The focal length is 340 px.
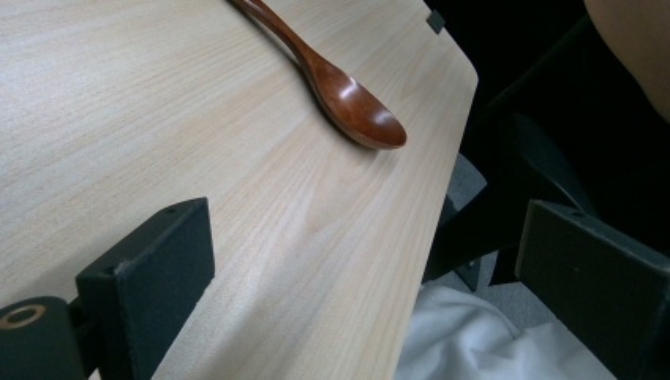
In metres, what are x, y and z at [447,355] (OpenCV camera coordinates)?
(0.076, 0.111, 0.229)

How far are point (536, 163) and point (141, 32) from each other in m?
0.318

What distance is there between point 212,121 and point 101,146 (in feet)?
0.141

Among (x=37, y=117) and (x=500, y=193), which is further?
(x=500, y=193)

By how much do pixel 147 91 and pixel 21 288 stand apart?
7.8cm

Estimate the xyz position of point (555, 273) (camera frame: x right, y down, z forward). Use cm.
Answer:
(5.3, 2.0, 8.2)

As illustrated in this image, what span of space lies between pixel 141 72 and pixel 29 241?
73mm

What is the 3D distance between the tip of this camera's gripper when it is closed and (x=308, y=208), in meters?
0.050

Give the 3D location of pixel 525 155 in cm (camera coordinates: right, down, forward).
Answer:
(17.2, -3.1, 30.9)

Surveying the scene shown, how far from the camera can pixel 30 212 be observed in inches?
3.71

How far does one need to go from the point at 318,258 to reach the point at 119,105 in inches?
3.80

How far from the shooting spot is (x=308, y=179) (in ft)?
0.543

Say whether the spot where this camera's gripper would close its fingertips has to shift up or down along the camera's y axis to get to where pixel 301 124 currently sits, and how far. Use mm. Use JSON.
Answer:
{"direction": "up", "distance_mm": 42}

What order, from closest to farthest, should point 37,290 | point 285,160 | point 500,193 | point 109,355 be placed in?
point 109,355 → point 37,290 → point 285,160 → point 500,193

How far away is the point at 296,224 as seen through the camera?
5.91 inches

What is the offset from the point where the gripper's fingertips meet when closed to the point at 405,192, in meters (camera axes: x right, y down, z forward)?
(0.034, -0.006, 0.100)

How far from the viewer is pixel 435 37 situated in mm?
367

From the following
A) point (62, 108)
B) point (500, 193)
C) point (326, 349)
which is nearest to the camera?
point (62, 108)

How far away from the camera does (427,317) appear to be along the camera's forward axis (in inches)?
10.64

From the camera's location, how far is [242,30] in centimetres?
17.9

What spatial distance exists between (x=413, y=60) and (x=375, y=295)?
0.223 m

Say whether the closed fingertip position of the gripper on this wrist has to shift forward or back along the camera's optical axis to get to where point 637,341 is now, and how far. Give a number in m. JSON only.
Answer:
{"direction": "back", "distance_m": 0.051}

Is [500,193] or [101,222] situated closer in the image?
[101,222]

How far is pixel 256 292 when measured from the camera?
0.126m

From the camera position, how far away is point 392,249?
0.602 feet

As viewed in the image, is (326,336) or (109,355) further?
(326,336)

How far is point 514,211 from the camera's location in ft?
1.164
